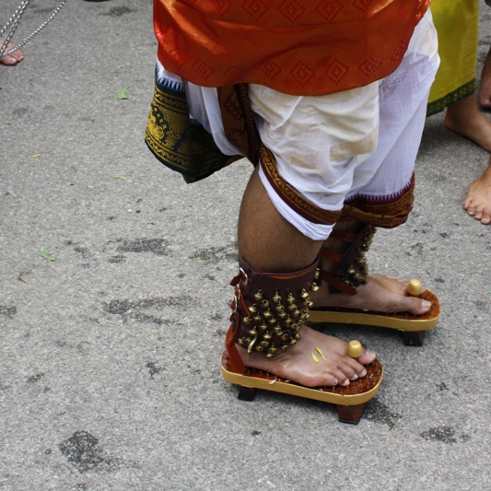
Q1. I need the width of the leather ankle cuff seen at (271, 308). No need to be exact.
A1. Just about 14 centimeters.

